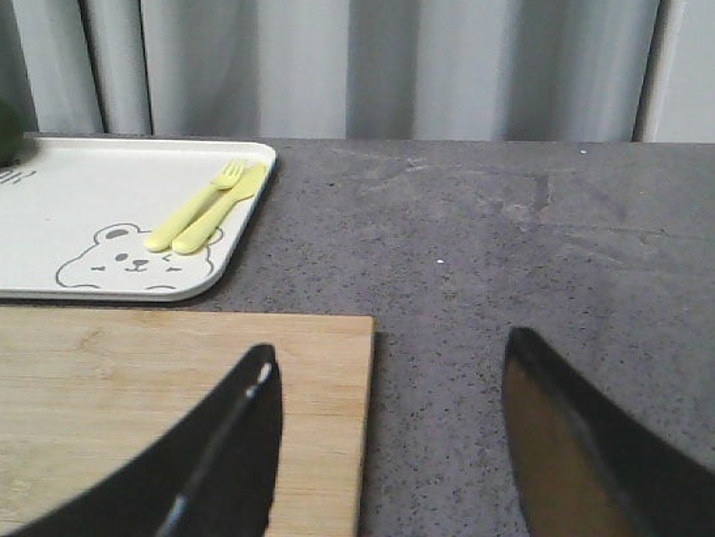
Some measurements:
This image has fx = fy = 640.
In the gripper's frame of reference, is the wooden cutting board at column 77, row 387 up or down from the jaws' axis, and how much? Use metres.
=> Move 0.147 metres down.
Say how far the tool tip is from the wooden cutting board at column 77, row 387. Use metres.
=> Distance is 0.304 metres.
